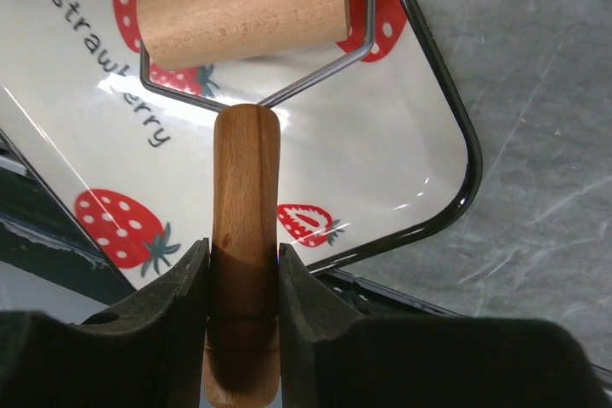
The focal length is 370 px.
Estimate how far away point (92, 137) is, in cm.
25.8
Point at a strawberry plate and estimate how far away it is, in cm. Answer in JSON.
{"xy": [111, 142], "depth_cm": 25.6}
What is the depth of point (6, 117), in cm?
27.2
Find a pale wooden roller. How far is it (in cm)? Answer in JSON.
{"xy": [199, 33], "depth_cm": 16.4}
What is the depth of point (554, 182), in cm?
19.7
